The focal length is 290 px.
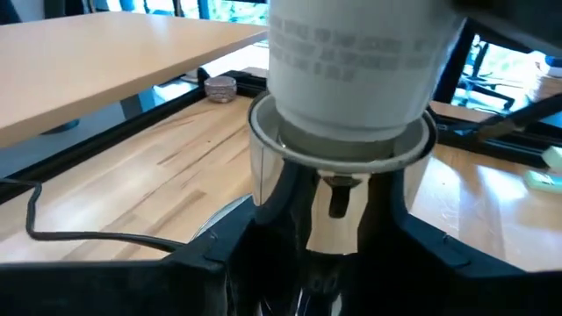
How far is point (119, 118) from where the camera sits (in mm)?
505

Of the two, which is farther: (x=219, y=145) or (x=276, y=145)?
(x=219, y=145)

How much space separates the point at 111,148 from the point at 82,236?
0.193 metres

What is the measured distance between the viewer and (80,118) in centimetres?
44.6

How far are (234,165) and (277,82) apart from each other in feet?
1.264

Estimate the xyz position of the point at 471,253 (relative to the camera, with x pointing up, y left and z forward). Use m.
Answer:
(-0.021, -0.042, 0.063)

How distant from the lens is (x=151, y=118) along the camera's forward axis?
53.2 centimetres

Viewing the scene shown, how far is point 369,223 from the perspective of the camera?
0.068 m

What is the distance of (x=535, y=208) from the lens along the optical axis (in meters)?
0.383

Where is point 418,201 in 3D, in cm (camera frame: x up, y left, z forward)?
(-5.5, -18.3, 38.4)

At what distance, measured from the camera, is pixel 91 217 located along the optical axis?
1.112ft

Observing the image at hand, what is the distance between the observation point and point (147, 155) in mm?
450

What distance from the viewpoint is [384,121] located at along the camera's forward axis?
0.058m

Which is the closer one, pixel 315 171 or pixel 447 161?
pixel 315 171

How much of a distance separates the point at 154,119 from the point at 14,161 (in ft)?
0.697

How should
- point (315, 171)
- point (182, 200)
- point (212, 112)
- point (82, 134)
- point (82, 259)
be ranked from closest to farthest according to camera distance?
1. point (315, 171)
2. point (82, 259)
3. point (182, 200)
4. point (82, 134)
5. point (212, 112)

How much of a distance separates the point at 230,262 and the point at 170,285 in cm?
2.5

